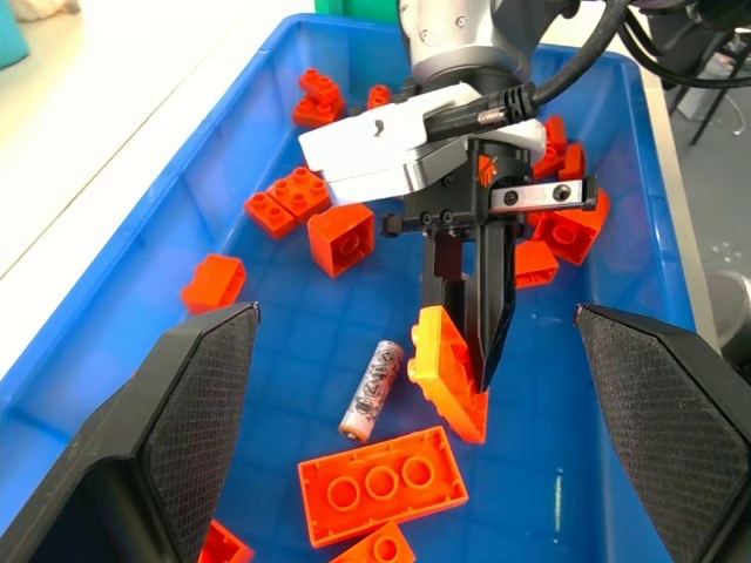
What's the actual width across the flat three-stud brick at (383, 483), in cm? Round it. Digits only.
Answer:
3
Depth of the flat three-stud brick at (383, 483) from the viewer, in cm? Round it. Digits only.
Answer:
17
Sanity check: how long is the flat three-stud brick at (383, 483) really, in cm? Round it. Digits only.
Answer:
6
